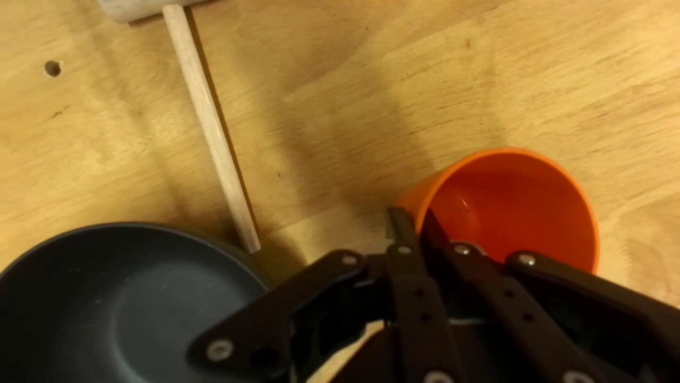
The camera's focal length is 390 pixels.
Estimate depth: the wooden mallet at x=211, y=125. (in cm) 23.1 cm
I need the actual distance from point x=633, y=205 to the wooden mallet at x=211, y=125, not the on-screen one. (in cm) 27.6 cm
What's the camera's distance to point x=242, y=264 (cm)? 18.9 cm
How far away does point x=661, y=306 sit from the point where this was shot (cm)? 10.0 cm
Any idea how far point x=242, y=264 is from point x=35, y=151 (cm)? 16.4 cm
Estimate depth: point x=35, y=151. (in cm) 24.3 cm
